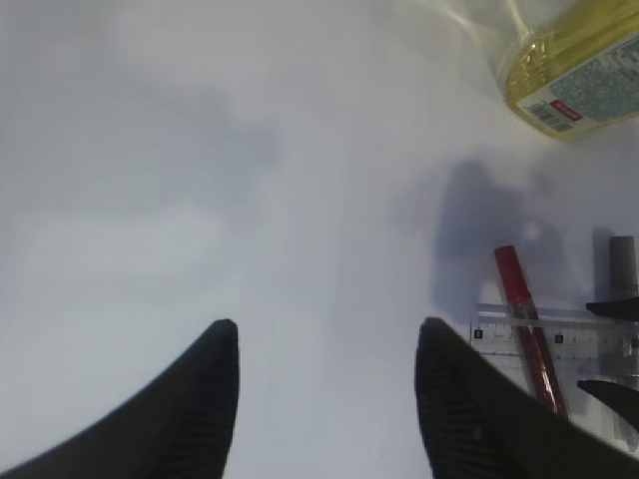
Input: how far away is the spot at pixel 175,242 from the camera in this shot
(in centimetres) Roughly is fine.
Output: approx. 28 centimetres
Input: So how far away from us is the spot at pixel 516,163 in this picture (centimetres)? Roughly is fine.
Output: approx. 31 centimetres
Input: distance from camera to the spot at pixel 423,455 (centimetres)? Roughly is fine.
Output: approx. 29 centimetres
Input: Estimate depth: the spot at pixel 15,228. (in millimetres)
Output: approx. 267 millimetres
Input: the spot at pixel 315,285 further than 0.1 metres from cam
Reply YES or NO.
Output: YES
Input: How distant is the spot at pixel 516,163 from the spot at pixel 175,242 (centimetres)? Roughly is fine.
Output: approx. 21 centimetres
